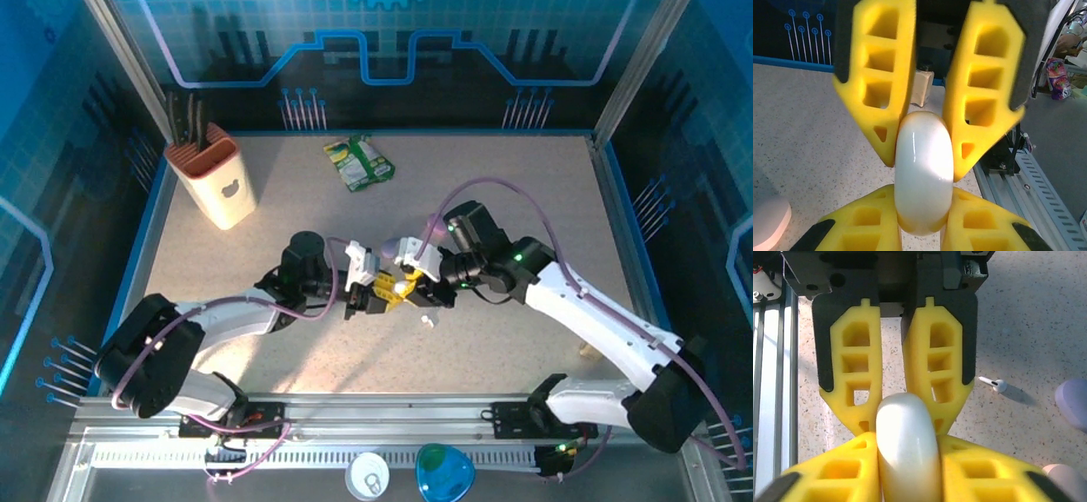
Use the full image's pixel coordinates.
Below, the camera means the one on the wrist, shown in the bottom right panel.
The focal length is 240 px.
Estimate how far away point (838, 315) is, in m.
0.091
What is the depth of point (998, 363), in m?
0.305
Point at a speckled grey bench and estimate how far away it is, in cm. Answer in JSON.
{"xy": [1029, 300], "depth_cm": 33.6}
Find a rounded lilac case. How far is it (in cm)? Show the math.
Location: (1081, 403)
Edge pixels: (1078, 378), (1078, 428)
Apparent span = 428 - 378 = 50 px
Real span ≈ 5.4 cm
Distance = focal length × real span / apparent span = 240 × 5.4 / 50 = 25.9 cm
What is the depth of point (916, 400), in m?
0.085
